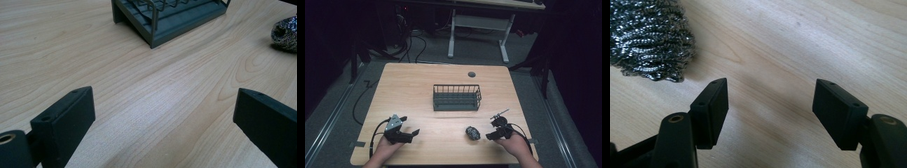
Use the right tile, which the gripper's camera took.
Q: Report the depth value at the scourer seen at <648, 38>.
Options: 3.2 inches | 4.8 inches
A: 3.2 inches
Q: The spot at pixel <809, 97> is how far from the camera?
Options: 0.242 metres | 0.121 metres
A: 0.121 metres
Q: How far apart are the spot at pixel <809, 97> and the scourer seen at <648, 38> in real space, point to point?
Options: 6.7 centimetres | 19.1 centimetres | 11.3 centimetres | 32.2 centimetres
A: 11.3 centimetres
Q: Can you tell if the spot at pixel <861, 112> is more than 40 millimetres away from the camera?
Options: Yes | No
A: Yes
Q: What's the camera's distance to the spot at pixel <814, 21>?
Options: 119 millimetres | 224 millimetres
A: 119 millimetres
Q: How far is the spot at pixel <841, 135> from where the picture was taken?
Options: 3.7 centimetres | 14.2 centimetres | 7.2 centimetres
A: 7.2 centimetres
